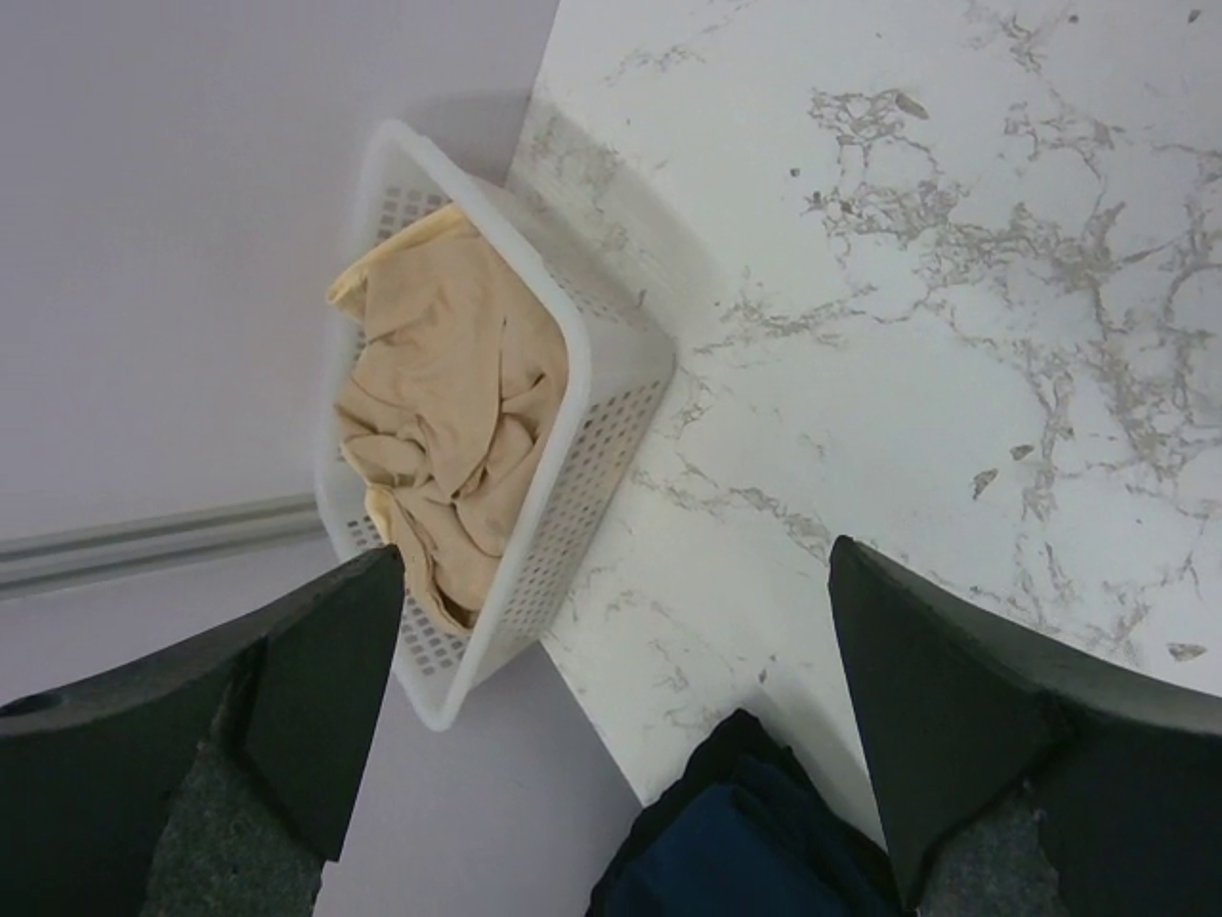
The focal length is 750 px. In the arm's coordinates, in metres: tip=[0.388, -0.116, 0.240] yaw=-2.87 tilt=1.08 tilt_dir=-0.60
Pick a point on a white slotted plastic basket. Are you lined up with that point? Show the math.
White slotted plastic basket: pixel (621, 358)
Where the gripper would land if lowered straight down: (1063, 456)
Gap right in the image ≈ -0.184 m
Gap up in the image ≈ 0.039 m
Image right, in the arm's axes = (cos(yaw), sin(yaw)) = (cos(-2.87), sin(-2.87)) = (-0.963, -0.268)
Image up, in the arm's axes = (-sin(yaw), cos(yaw)) = (0.268, -0.963)
Move = gap right × image right + gap up × image up = -0.184 × (-0.963, -0.268) + 0.039 × (0.268, -0.963) = (0.188, 0.012) m
Target = tip + move = (0.388, -0.116) + (0.188, 0.012) = (0.576, -0.104) m
Distance to move = √(0.188² + 0.012²) = 0.188 m
Lined up (within 0.02 m)? 0.188 ≥ 0.02, so no
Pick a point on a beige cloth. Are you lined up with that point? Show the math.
Beige cloth: pixel (447, 405)
Where the gripper would land if lowered straight down: (1063, 456)
Gap right in the image ≈ -0.363 m
Gap up in the image ≈ 0.008 m
Image right, in the arm's axes = (cos(yaw), sin(yaw)) = (cos(-2.87), sin(-2.87)) = (-0.963, -0.268)
Image up, in the arm's axes = (-sin(yaw), cos(yaw)) = (0.268, -0.963)
Move = gap right × image right + gap up × image up = -0.363 × (-0.963, -0.268) + 0.008 × (0.268, -0.963) = (0.352, 0.090) m
Target = tip + move = (0.388, -0.116) + (0.352, 0.090) = (0.740, -0.026) m
Distance to move = √(0.352² + 0.090²) = 0.363 m
Lined up (within 0.02 m)? 0.363 ≥ 0.02, so no
